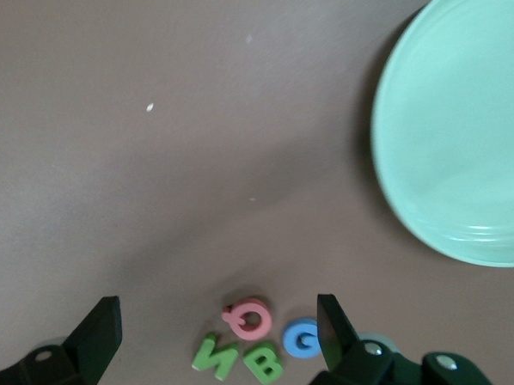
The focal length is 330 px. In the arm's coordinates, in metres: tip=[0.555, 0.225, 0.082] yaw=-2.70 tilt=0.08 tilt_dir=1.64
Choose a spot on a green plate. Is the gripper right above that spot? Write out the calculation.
Green plate: pixel (442, 133)
Where the gripper would land: (228, 237)
Gap right in the picture ≈ 0.151 m
Gap up in the picture ≈ 0.076 m
Picture right, in the arm's axes = (cos(yaw), sin(yaw)) = (cos(-2.70), sin(-2.70)) = (-0.904, -0.427)
Picture up, in the arm's axes = (-sin(yaw), cos(yaw)) = (0.427, -0.904)
Move = gap right × picture right + gap up × picture up = 0.151 × (-0.904, -0.427) + 0.076 × (0.427, -0.904) = (-0.104, -0.133) m
Target = tip + move = (0.555, 0.225) + (-0.104, -0.133) = (0.451, 0.092) m
Distance to move = √((-0.104)² + (-0.133)²) = 0.169 m
Lined up (within 0.02 m)? 0.169 ≥ 0.02, so no
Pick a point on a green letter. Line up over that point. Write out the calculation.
Green letter: pixel (209, 357)
Where the gripper would land: (228, 237)
Gap right in the picture ≈ -0.018 m
Gap up in the picture ≈ -0.100 m
Picture right, in the arm's axes = (cos(yaw), sin(yaw)) = (cos(-2.70), sin(-2.70)) = (-0.904, -0.427)
Picture up, in the arm's axes = (-sin(yaw), cos(yaw)) = (0.427, -0.904)
Move = gap right × picture right + gap up × picture up = -0.018 × (-0.904, -0.427) + (-0.100) × (0.427, -0.904) = (-0.026, 0.098) m
Target = tip + move = (0.555, 0.225) + (-0.026, 0.098) = (0.529, 0.323) m
Distance to move = √((-0.026)² + 0.098²) = 0.101 m
Already lined up (within 0.02 m)? 0.101 ≥ 0.02, so no
